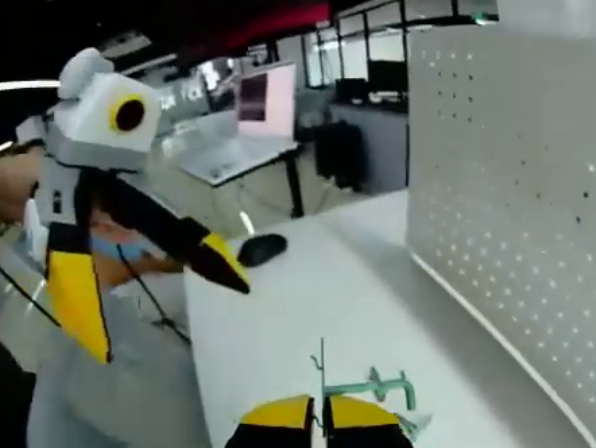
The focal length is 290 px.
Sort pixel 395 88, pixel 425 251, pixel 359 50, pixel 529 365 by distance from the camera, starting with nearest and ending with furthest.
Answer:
1. pixel 529 365
2. pixel 425 251
3. pixel 395 88
4. pixel 359 50

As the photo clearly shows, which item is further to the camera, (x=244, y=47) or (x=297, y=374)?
(x=244, y=47)

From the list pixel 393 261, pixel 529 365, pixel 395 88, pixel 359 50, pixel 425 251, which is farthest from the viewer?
pixel 359 50

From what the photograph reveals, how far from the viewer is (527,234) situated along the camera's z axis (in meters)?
0.231

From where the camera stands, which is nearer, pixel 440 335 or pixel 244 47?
pixel 440 335

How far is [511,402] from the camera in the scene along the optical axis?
0.690 feet

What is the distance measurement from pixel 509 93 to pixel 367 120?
2.402 meters

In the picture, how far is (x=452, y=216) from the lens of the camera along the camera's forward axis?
349 mm

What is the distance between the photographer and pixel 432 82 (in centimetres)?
31.0

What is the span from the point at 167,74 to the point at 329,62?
305.3 centimetres

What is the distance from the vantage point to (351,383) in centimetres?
28.9

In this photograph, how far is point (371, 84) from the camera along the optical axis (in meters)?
2.589

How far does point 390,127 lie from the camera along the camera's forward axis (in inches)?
88.30

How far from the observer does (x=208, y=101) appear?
15.546 feet

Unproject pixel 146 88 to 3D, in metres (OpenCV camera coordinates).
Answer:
(-0.102, -0.094, 0.157)

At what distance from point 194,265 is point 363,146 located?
2591 millimetres

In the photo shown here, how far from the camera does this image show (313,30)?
0.532 meters

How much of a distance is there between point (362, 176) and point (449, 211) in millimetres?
2464

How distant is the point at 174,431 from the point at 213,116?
14.127 ft

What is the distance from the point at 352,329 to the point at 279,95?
2.156 ft

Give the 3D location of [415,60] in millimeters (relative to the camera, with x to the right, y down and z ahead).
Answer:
(153, -230, 321)

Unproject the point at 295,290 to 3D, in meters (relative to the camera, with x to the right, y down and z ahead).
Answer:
(-0.004, 0.105, 0.444)

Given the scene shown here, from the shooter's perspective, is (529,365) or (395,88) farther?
(395,88)
